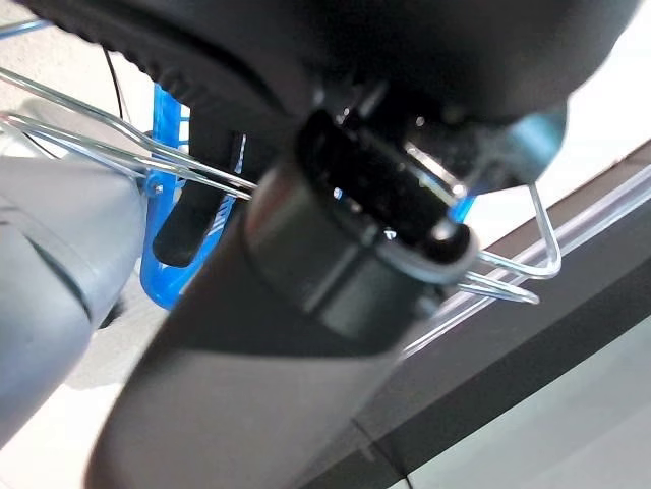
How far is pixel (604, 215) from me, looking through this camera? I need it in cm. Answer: Depth: 54.1 centimeters.
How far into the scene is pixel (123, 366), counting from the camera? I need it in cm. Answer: Close to 59.7 centimeters.
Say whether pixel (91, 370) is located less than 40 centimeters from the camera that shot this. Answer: No.
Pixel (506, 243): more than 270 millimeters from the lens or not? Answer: Yes.
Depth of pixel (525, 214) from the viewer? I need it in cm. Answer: It's 63.0 centimeters away.
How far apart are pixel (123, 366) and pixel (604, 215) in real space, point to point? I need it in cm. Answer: Estimated: 93.9 centimeters.
